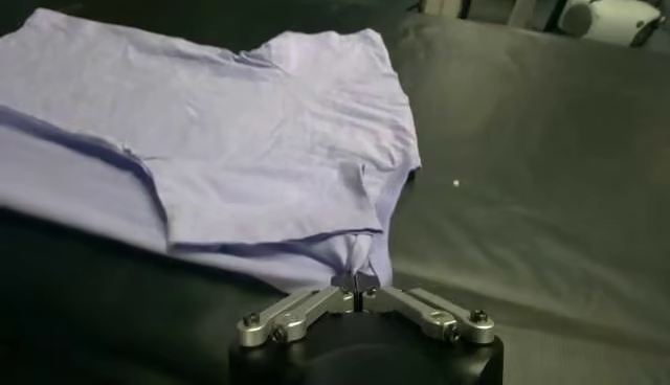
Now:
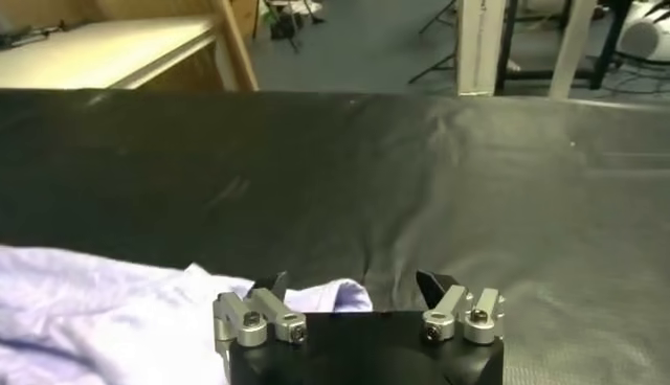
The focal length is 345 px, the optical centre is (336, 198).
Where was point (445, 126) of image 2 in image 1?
[414, 33]
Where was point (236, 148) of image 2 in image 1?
[229, 29]
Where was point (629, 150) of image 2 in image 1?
[547, 65]
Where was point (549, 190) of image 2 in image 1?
[488, 83]
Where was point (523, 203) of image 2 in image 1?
[469, 89]
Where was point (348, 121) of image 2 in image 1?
[332, 21]
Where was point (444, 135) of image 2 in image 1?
[413, 40]
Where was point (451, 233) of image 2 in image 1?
[415, 103]
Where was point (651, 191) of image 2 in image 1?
[555, 91]
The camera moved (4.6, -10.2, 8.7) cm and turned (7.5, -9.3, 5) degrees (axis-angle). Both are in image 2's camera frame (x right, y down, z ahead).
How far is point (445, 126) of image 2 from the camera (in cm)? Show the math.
In image 1: (414, 33)
Lens distortion: small
With the camera's turn undone = (414, 33) rotated by (-7.5, 9.3, -5) degrees = (457, 71)
Disparity in y = 71 − 126 = -55 px
Pixels from centre = 71 − 198 = -127 px
Depth = (focal length × move down − pixels from centre × move ahead) ÷ disparity = (345 × (-10.2) − (-127) × 8.7) ÷ (-55) = (-3519 − (-1104.9)) ÷ (-55) = -2414.1 ÷ (-55) = 43.9 cm
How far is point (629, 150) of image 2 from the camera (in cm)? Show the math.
In image 1: (547, 65)
Lens distortion: small
With the camera's turn undone = (547, 65) rotated by (-7.5, 9.3, -5) degrees = (608, 81)
Disparity in y = 81 − 150 = -69 px
Pixels from centre = 81 − 198 = -117 px
Depth = (focal length × move down − pixels from centre × move ahead) ÷ disparity = (345 × (-10.2) − (-117) × 8.7) ÷ (-69) = (-3519 − (-1017.9)) ÷ (-69) = -2501.1 ÷ (-69) = 36.2 cm
